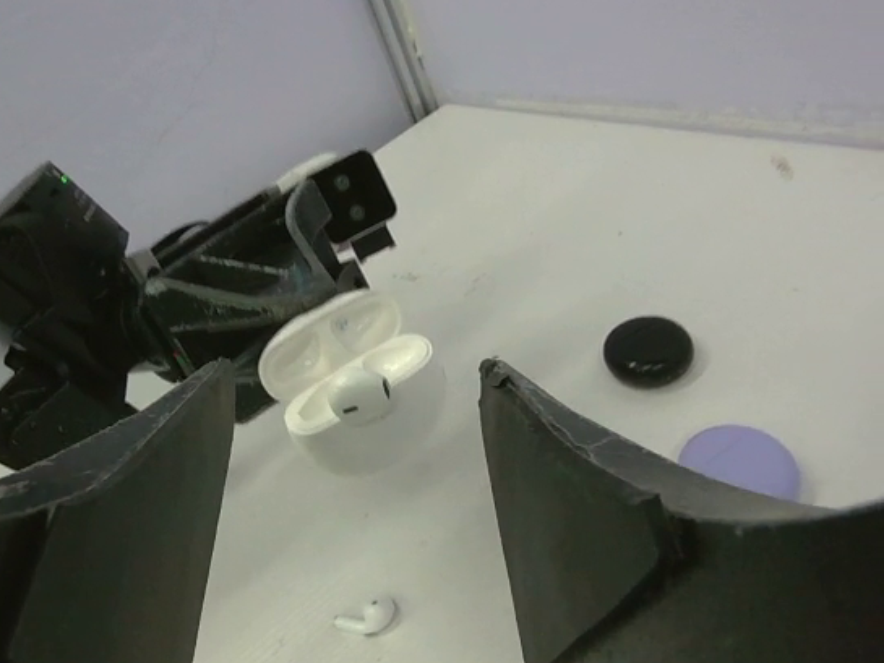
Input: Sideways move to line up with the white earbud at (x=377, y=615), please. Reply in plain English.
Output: For the white earbud at (x=377, y=615): 0.8 cm right.
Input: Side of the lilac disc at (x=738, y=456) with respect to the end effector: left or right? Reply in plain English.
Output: The answer is right.
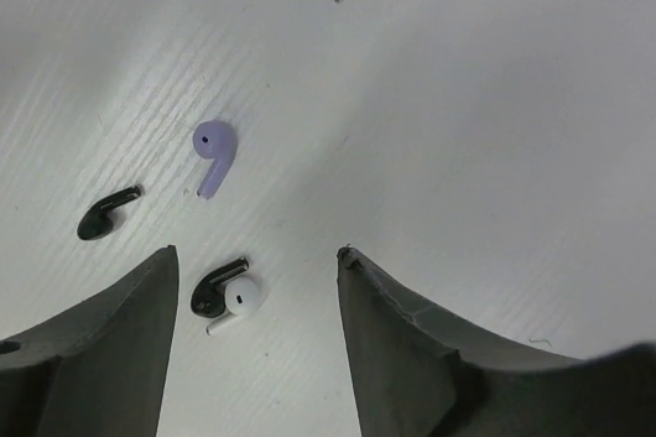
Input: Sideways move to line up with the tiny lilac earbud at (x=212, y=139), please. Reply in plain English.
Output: For the tiny lilac earbud at (x=212, y=139): 1.9 cm left.
